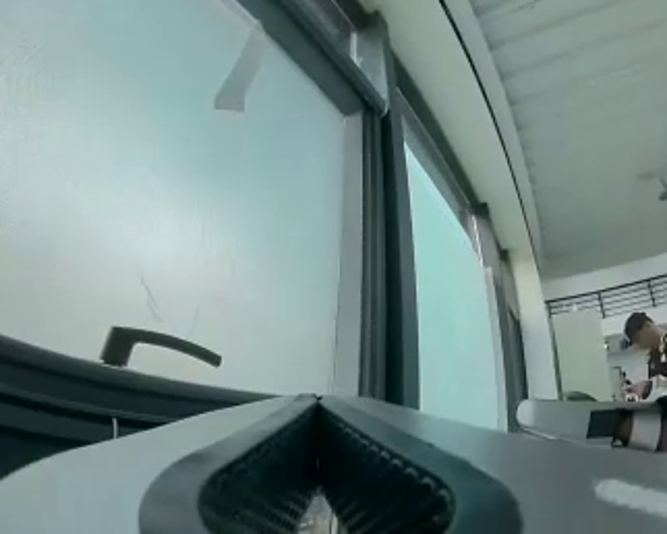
In this image, the depth of the point at (452, 354) is roughly 1.135m.
The depth at the point at (69, 218) is 0.245m.
The distance from the camera to the point at (510, 123) exceeds that to the point at (336, 69) by 1.014m.
The image puts the point at (552, 9) at a depth of 1.121m.
